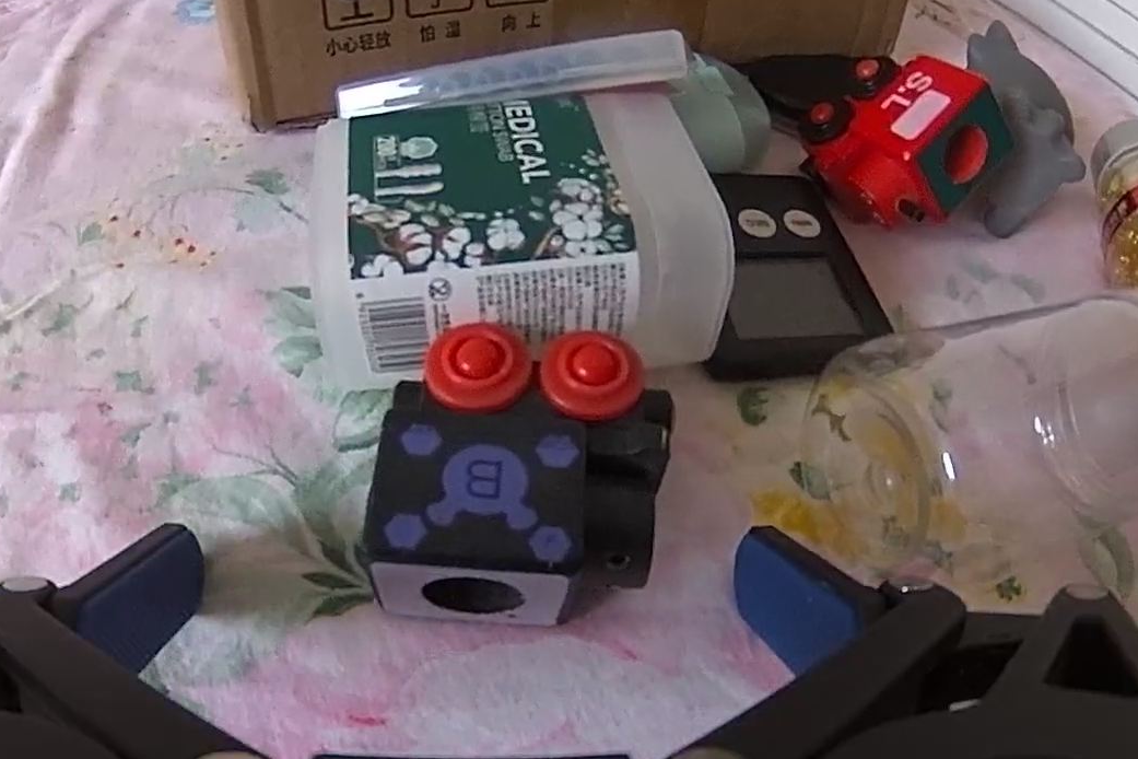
the black cube toy at (512, 492) depth from viewpoint	12.9 centimetres.
the black cube toy at (512, 492) breadth	4.7 centimetres.
